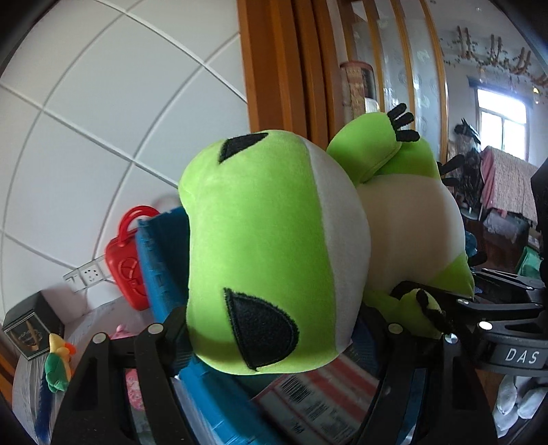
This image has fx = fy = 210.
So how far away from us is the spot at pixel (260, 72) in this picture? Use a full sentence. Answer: The estimated depth of the spot at pixel (260, 72) from the camera is 23.0 in.
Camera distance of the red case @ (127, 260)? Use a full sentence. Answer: Along the camera's viewing axis, the red case @ (127, 260) is 18.4 in out.
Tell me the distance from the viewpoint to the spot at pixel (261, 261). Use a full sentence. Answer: The spot at pixel (261, 261) is at a depth of 2.9 in.
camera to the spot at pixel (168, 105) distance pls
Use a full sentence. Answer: Along the camera's viewing axis, the spot at pixel (168, 105) is 21.1 in out.
